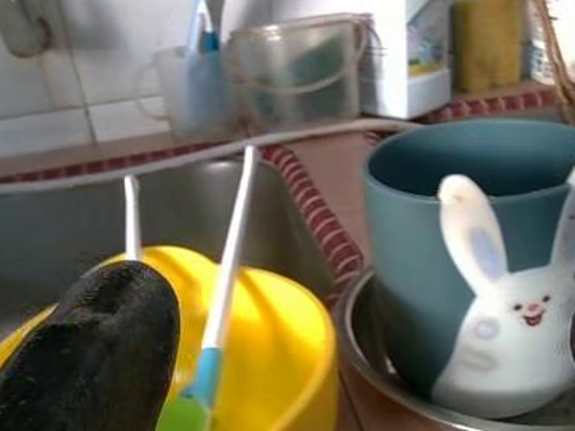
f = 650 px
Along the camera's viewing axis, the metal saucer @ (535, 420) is 0.22 metres out.
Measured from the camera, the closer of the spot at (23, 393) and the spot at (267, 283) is the spot at (23, 393).
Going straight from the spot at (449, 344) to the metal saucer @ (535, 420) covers 0.05 metres.
